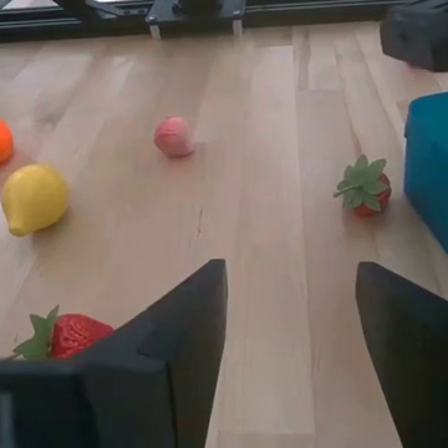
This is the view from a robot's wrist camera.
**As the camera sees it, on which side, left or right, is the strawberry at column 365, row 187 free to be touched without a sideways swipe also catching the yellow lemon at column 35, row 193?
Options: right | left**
right

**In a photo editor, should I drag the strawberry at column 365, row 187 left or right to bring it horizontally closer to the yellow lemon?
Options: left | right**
left

